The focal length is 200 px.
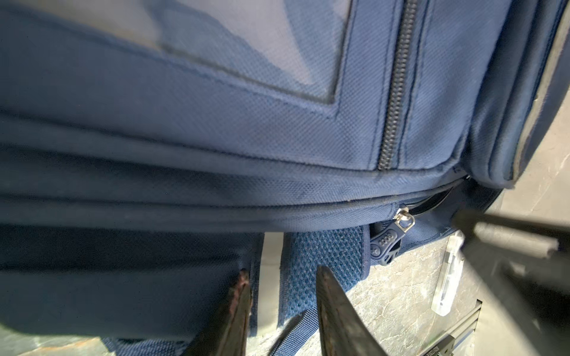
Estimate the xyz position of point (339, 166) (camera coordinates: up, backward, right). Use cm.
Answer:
(0.2, -8.4, 2.3)

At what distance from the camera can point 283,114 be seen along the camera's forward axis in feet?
0.226

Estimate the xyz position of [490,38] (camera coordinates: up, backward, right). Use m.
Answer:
(0.054, -0.088, 0.091)

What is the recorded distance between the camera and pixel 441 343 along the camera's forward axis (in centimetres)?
40.7

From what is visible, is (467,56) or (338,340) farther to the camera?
(467,56)

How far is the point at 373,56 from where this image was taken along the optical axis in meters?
0.075

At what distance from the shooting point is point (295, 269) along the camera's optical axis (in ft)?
0.345

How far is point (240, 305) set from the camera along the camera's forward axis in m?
0.076

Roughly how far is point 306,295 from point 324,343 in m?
0.031

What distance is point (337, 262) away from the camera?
11.7cm

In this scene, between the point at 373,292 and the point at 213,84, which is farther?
the point at 373,292

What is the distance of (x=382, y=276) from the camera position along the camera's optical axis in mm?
247

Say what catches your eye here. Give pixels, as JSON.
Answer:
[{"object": "mesh shoulder strap", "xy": [308, 258]}, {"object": "clear plastic case", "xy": [447, 278]}]

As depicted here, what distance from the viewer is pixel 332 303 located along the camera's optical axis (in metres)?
0.069

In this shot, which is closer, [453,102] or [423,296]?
[453,102]

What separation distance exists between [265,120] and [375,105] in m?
0.045

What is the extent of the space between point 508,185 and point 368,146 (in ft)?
0.385

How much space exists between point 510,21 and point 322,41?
92 mm
